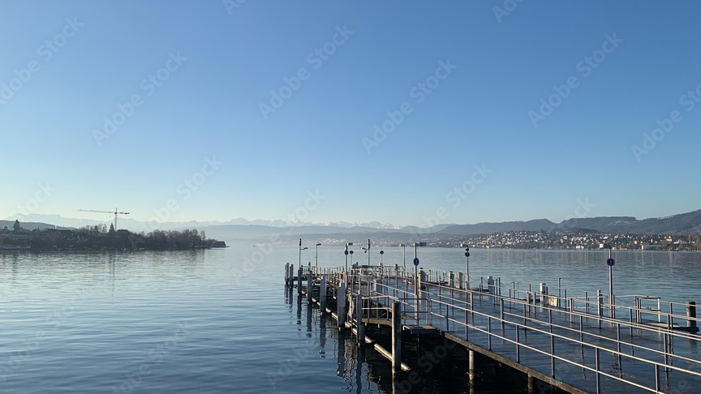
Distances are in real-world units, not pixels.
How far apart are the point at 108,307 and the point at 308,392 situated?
2697 cm

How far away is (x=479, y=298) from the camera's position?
31.2 m

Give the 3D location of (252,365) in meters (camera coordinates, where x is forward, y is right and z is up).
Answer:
(22.40, -4.01, -6.92)

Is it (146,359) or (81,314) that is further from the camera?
(81,314)

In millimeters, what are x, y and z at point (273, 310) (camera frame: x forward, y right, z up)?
(41314, -5809, -8655)

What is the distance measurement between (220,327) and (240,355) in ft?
27.1

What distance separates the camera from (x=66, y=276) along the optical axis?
229 ft

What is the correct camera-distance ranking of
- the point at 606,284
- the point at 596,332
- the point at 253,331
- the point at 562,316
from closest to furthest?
the point at 596,332, the point at 562,316, the point at 253,331, the point at 606,284

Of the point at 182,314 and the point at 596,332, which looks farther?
the point at 182,314

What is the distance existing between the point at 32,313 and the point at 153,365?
2004 centimetres

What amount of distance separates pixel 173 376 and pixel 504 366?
12415 mm

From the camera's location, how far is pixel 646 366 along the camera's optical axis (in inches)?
583

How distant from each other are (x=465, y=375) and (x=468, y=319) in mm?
2873

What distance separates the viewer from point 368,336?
28.9 meters

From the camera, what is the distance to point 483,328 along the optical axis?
2027 cm

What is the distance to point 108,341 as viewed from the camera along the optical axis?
89.2ft

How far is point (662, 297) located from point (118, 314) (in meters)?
48.5

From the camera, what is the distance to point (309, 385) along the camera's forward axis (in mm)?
19701

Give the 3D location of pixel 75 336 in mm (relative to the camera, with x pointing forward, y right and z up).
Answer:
(28373, -14307, -7280)

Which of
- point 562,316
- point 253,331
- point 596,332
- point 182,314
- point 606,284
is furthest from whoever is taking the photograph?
point 606,284

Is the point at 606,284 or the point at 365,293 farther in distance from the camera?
the point at 606,284

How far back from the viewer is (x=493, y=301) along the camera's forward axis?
3025 cm

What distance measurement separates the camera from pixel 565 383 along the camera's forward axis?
494 inches
